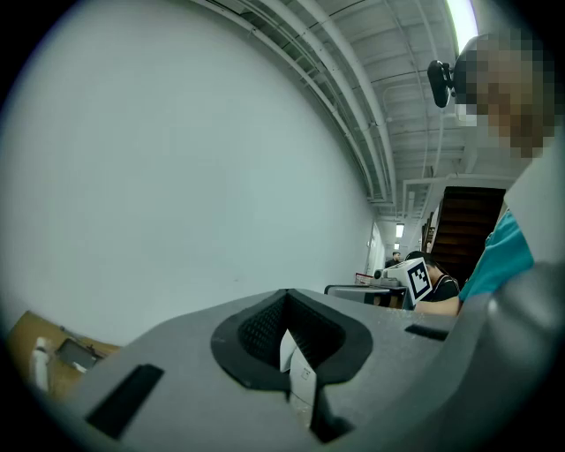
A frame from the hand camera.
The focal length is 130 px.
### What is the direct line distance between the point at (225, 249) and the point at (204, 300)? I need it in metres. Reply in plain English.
Measured point to point, the point at (225, 249) and the point at (204, 300) are 0.255 m apart.

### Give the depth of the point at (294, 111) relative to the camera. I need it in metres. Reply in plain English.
The point at (294, 111) appears at a camera distance of 0.813 m.

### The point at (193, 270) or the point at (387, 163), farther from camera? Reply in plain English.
Seen from the camera, of the point at (193, 270) and the point at (387, 163) the further one is the point at (387, 163).

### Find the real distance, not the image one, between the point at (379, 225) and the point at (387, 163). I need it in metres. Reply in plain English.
As the crow flies, the point at (379, 225) to the point at (387, 163) is 2.674 m.

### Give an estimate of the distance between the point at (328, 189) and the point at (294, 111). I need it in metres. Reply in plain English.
The estimated distance from the point at (294, 111) to the point at (328, 189) is 0.718 m.

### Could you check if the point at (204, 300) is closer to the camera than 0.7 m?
Yep

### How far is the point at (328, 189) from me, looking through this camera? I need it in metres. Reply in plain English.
Along the camera's viewing axis, the point at (328, 189) is 1.182 m out.

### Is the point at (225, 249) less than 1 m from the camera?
Yep

